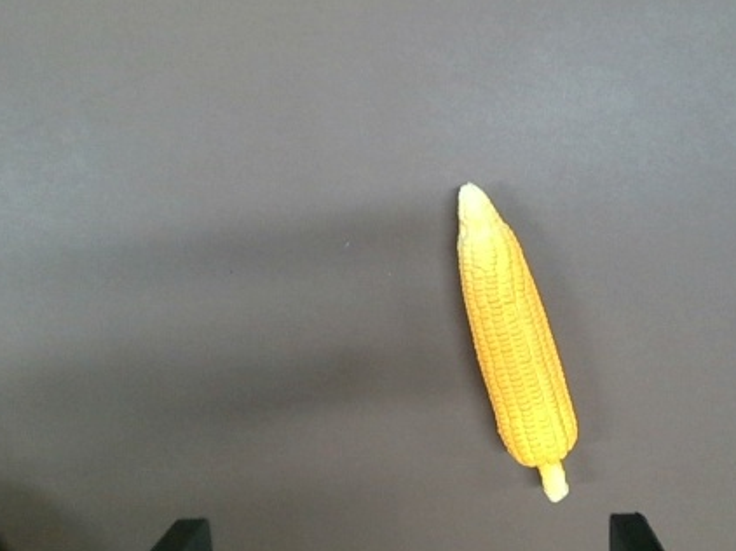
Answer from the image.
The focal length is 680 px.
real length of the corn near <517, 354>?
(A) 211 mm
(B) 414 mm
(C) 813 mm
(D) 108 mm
A

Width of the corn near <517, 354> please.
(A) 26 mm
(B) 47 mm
B

